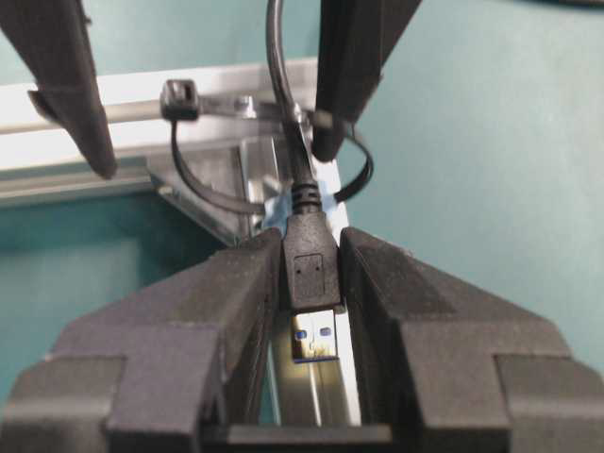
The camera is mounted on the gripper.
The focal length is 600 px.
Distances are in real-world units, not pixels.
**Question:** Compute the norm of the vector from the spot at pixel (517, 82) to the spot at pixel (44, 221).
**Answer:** around 187 millimeters

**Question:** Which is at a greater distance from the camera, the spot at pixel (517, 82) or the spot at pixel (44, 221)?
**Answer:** the spot at pixel (517, 82)

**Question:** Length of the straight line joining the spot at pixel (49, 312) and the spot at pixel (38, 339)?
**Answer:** around 9 millimeters

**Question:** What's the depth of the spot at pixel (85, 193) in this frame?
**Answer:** around 206 millimeters

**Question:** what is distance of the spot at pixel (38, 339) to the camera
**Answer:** around 192 millimeters

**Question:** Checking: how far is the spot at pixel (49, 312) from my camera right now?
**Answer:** around 196 millimeters

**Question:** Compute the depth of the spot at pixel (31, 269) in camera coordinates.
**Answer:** around 201 millimeters

